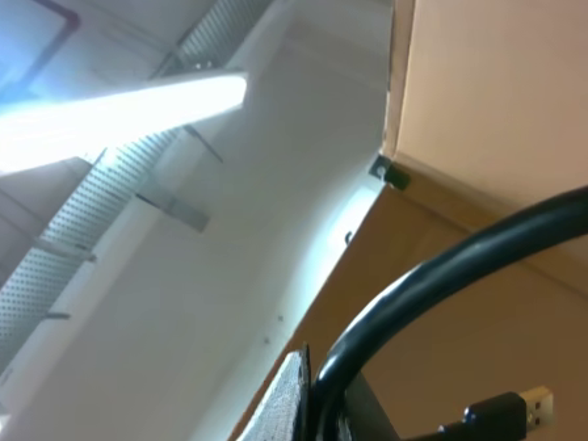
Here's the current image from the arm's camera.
Which of pixel (x=38, y=267) and pixel (x=244, y=348) is at the greater distance from the camera? Return JSON.
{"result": "pixel (x=244, y=348)"}
How much extra distance from the camera does pixel (x=302, y=246) have compared with pixel (x=37, y=11) (meters)? Return JSON.
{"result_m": 0.71}
Report the point-to-point distance between pixel (x=37, y=11) and pixel (x=244, y=348). Give it in meters. Return JSON.
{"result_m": 1.84}
What's nearer the camera in this picture, pixel (x=181, y=214) or pixel (x=78, y=246)? Return JSON.
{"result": "pixel (x=78, y=246)"}
Give me the depth of pixel (x=259, y=358). Give it in meters. Return JSON.
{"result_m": 2.32}
